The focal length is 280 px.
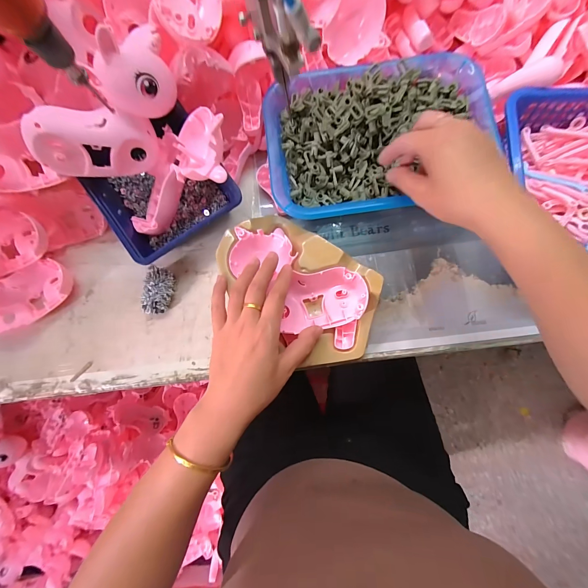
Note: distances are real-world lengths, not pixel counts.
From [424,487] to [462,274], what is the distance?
0.298m

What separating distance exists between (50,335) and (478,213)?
1.619 ft

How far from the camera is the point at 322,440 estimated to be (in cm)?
41.5

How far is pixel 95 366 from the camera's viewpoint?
1.140ft

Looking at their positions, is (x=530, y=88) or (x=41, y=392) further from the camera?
(x=41, y=392)

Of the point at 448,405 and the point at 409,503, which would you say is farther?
the point at 448,405

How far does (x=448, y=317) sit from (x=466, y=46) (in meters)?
0.330

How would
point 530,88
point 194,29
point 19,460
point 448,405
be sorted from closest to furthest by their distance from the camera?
1. point 194,29
2. point 530,88
3. point 19,460
4. point 448,405

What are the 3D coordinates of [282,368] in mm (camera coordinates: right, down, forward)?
(-11, 73, 268)

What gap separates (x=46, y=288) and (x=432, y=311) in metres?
0.488

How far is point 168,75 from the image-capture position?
0.278m

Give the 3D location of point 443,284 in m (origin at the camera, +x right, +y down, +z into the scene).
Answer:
(0.185, -0.012, 0.340)

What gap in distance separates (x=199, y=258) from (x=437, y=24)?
1.358ft

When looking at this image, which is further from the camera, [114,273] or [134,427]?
[134,427]

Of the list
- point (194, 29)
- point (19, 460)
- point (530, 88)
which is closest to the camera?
point (194, 29)

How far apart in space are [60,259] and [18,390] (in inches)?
6.64

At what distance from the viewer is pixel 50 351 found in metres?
0.355

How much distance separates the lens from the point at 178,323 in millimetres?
351

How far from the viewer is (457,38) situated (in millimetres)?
340

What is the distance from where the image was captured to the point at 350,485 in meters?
0.323

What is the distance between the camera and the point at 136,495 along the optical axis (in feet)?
0.826

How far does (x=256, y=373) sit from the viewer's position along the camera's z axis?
24.8 cm

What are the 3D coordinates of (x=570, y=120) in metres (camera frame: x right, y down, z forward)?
(0.329, -0.206, 0.328)
